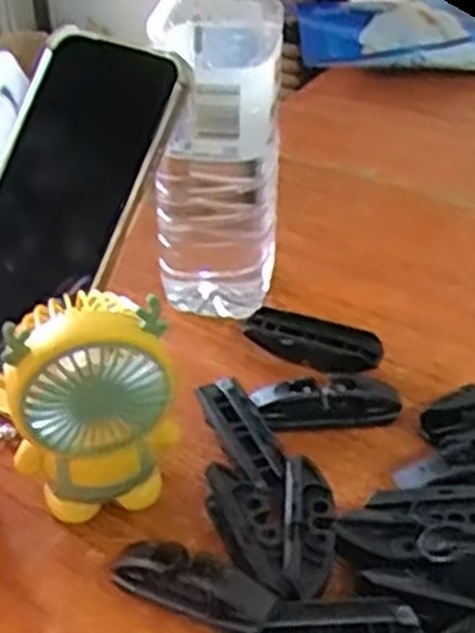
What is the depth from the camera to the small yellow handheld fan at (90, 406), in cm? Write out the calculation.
Edges: (82, 291), (82, 523)
Physical span across the line of sight ≈ 9.9 cm
Apparent span = 523 − 291 = 232 px
Focal length ≈ 880 px
Distance from the camera = focal length × physical span ÷ apparent span = 880 × 9.9 ÷ 232 = 37.6 cm
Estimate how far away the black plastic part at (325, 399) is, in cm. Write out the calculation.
Edges: (254, 405), (400, 397)
Physical span across the line of sight ≈ 7.1 cm
Apparent span = √((400 − 254)² + (405 − 397)²) = 146 px
Distance from the camera = focal length × physical span ÷ apparent span = 880 × 7.1 ÷ 146 = 42.8 cm
